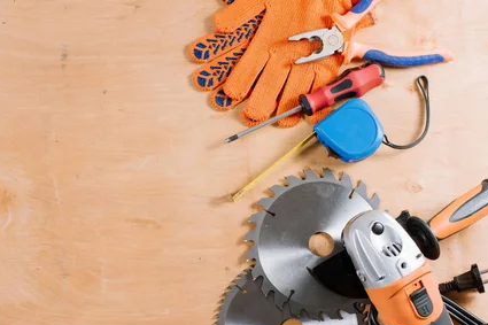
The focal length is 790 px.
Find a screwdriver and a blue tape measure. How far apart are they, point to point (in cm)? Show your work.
Screwdriver: pixel (330, 94), depth ≈ 92.6 cm
Blue tape measure: pixel (350, 131), depth ≈ 91.6 cm
Difference in the image plane ≈ 5.0 cm
Depth difference = 92.6 - 91.6 = 1.0 cm
Straight-line distance = √(difference in the image plane² + depth difference²) = √(5.0² + 1.0²) = 5.1 cm
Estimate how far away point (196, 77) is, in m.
0.947
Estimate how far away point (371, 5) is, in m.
0.924
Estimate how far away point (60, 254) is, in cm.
94.3
